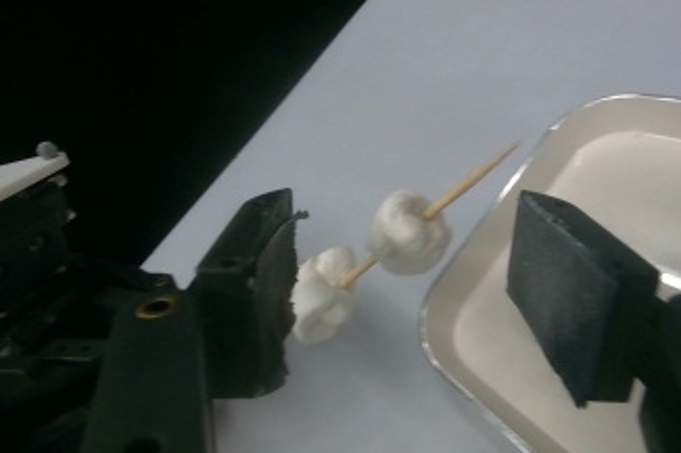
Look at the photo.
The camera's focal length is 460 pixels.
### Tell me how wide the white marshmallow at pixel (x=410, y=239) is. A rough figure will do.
2 cm

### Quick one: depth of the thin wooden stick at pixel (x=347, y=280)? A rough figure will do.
13 cm

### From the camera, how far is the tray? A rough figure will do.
19 cm

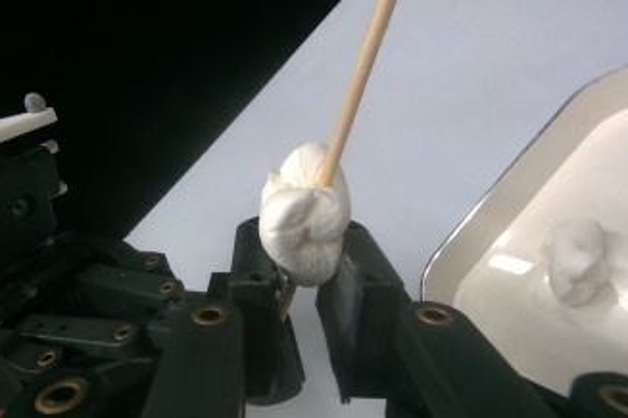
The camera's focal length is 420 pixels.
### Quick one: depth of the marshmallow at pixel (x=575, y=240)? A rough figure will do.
15 cm

